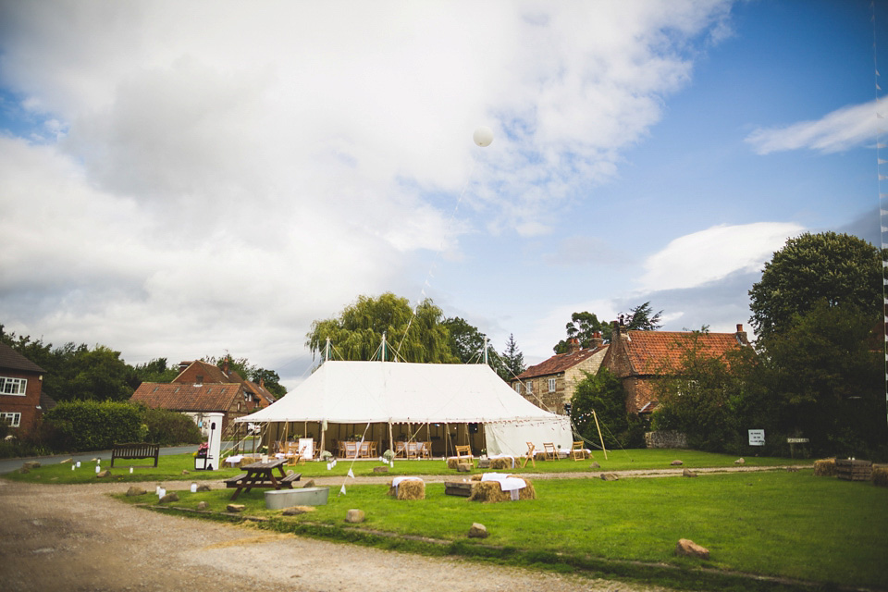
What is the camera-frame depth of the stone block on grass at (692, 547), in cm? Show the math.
Opposite edges: (676, 545), (709, 551)
Physical size across the view ≈ 35.8 cm
Apparent size = √((709 − 676)² + (551 − 545)²) = 34 px
Focal length ≈ 550 px
Depth = focal length × physical size / apparent size = 550 × 35.8 / 34 = 579.1 cm
